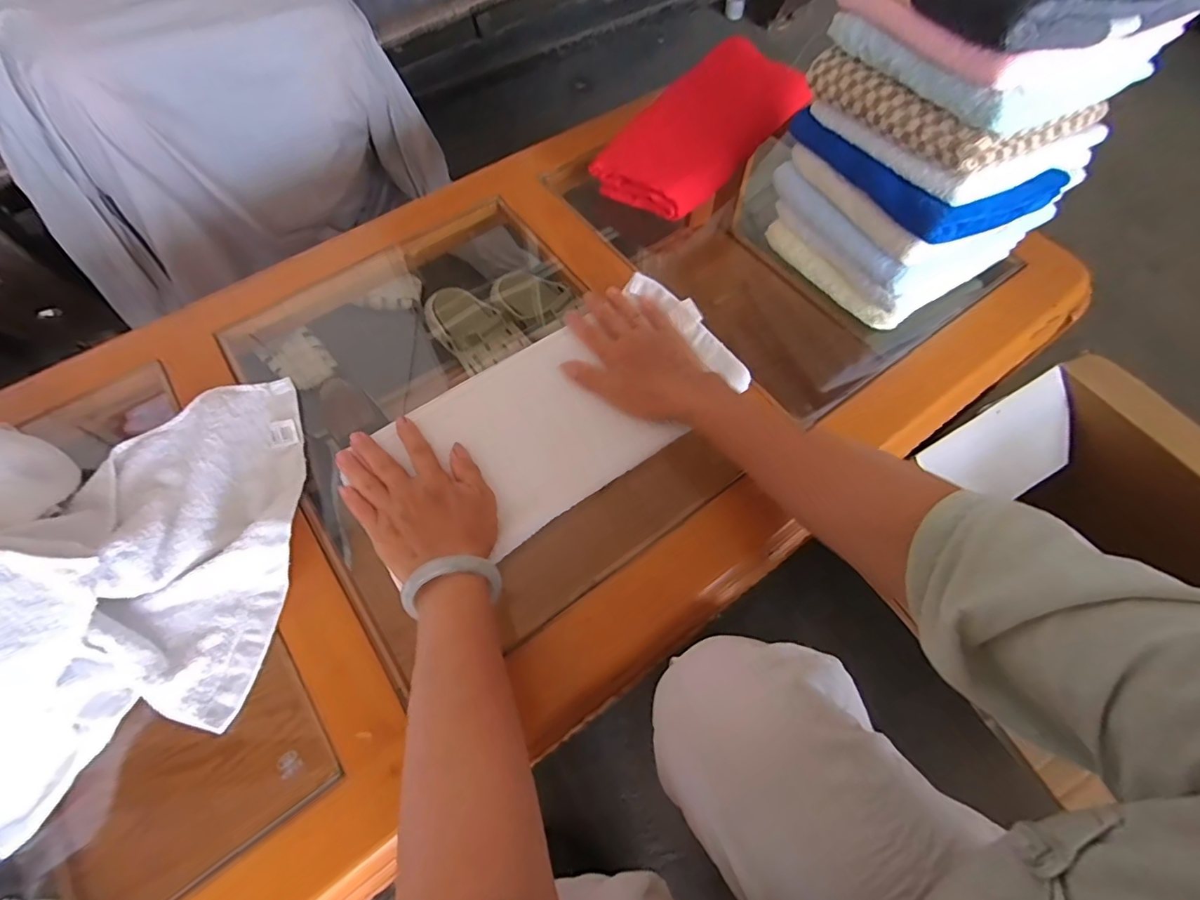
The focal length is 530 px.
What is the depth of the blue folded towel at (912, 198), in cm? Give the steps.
Edges: (788, 129), (1059, 195)
Real span ≈ 24.9 cm
Apparent span = √((1059 − 788)² + (195 − 129)²) = 279 px
Distance from the camera = focal length × real span / apparent span = 530 × 24.9 / 279 = 47.3 cm
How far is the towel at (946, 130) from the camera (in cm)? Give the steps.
Edges: (810, 64), (1099, 123)
Real span ≈ 24.5 cm
Apparent span = √((1099 − 810)² + (123 − 64)²) = 295 px
Distance from the camera = focal length × real span / apparent span = 530 × 24.5 / 295 = 44.0 cm
